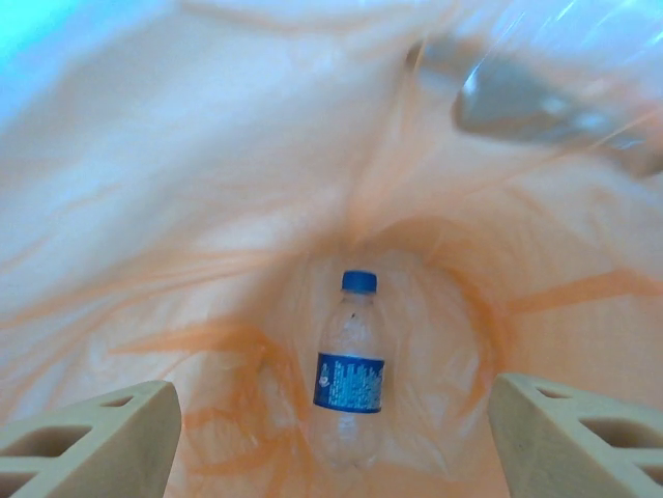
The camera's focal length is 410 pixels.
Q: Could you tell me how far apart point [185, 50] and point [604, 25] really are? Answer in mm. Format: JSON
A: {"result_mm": 107}
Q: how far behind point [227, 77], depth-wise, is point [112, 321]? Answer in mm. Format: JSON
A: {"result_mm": 59}
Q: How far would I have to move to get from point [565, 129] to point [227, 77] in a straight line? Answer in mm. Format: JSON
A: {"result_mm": 104}
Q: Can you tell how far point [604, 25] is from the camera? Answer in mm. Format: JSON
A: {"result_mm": 94}
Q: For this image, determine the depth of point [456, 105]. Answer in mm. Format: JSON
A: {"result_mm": 129}
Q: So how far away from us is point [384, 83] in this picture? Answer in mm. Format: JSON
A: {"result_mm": 139}
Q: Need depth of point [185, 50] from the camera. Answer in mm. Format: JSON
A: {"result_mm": 114}
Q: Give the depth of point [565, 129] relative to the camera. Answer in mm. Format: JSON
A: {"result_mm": 117}
